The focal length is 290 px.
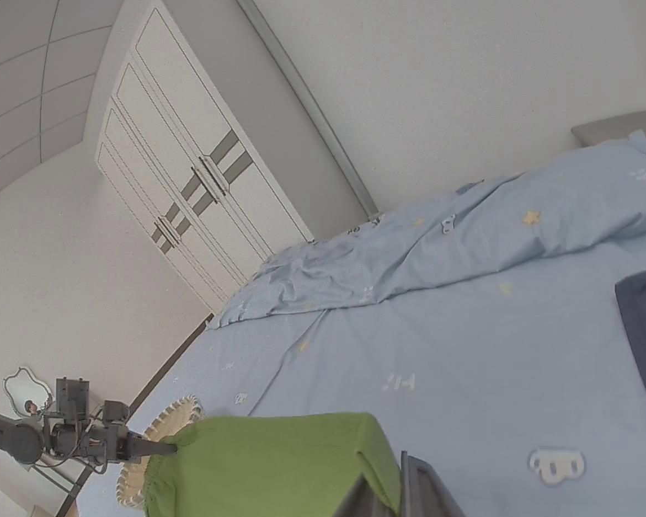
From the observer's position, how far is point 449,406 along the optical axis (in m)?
0.276

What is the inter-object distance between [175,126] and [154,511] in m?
1.670

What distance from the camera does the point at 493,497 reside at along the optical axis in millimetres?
162

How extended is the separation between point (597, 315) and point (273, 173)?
1313mm

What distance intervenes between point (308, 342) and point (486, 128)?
125.0cm

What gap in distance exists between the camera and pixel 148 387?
9.450ft

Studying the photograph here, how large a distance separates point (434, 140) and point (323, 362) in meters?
1.270

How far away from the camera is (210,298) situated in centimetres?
236.6

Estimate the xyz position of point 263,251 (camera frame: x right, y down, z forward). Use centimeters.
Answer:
(-34.1, -4.1, 167.6)

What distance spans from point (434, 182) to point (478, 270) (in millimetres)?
1128

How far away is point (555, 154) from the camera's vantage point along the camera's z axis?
40.29 inches

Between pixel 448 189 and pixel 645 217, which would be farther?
pixel 448 189

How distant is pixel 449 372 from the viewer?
321mm

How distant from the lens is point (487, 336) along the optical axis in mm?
330

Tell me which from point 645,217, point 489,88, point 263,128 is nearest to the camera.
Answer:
point 645,217

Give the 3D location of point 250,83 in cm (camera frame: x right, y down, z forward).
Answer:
(-38.6, -87.0, 137.2)

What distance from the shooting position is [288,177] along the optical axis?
55.01 inches

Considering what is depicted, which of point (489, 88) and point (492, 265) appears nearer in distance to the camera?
point (492, 265)

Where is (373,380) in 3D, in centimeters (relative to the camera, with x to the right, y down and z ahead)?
(7.1, 18.1, 39.4)

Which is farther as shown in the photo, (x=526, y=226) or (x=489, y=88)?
(x=489, y=88)

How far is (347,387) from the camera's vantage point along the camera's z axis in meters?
0.418

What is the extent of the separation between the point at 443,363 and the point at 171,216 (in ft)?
6.739

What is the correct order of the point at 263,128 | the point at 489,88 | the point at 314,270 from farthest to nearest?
the point at 263,128 > the point at 489,88 > the point at 314,270
